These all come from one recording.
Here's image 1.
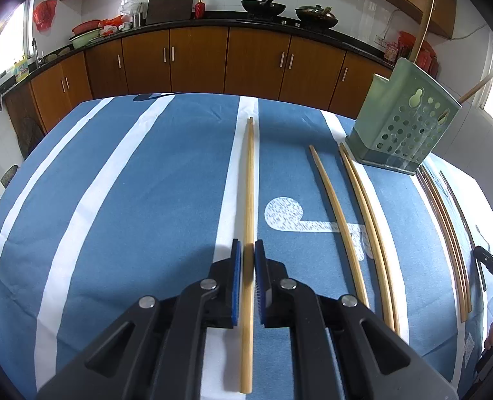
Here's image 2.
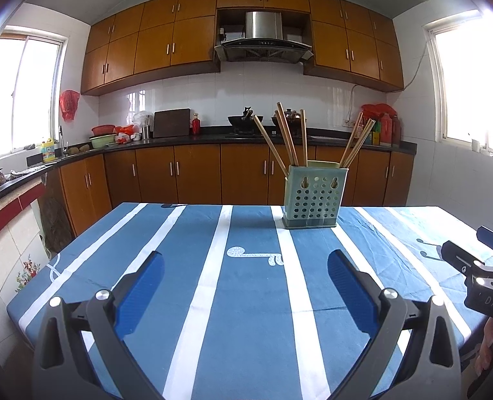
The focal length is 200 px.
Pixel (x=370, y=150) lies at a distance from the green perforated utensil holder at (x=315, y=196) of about 1503 mm.
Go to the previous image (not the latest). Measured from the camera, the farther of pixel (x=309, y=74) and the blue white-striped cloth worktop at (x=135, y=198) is pixel (x=309, y=74).
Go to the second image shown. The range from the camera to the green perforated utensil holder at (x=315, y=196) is 412 mm.
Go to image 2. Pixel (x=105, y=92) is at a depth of 1729 mm.
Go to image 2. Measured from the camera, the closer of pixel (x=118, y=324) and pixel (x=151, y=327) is pixel (x=118, y=324).
